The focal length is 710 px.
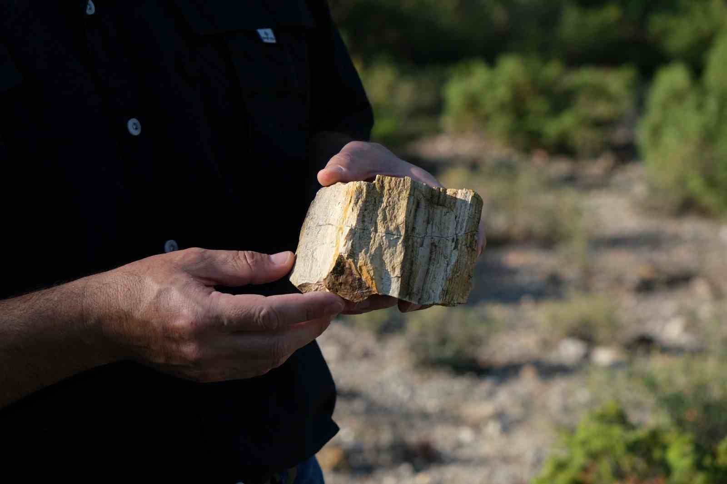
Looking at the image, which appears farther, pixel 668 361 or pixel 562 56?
pixel 562 56

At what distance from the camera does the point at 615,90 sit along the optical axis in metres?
8.76

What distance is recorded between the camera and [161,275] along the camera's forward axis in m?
1.03

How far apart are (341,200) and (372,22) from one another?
12.0m

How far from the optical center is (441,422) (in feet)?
11.8

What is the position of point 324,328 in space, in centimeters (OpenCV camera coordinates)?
(-6, 14, 113)

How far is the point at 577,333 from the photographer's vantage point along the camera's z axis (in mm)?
4363

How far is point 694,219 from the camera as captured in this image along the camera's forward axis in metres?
6.41

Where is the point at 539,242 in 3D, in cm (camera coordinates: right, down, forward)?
(150, 0, 604)

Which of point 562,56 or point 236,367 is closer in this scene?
point 236,367

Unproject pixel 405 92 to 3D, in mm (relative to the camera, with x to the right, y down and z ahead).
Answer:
(603, -2141, 10188)

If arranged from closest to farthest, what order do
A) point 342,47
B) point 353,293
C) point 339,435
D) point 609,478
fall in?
point 353,293 < point 342,47 < point 609,478 < point 339,435

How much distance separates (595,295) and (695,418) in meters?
1.90

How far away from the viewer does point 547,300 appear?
4.98 m

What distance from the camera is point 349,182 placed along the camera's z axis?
1.30m

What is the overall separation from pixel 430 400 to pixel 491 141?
582 centimetres

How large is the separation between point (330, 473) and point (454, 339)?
1297mm

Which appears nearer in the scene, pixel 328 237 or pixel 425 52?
pixel 328 237

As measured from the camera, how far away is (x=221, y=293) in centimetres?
102

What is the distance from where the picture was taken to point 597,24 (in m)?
12.7

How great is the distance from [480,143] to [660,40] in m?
5.74

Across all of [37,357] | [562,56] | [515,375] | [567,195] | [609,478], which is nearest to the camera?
[37,357]

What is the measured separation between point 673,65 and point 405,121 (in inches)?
158
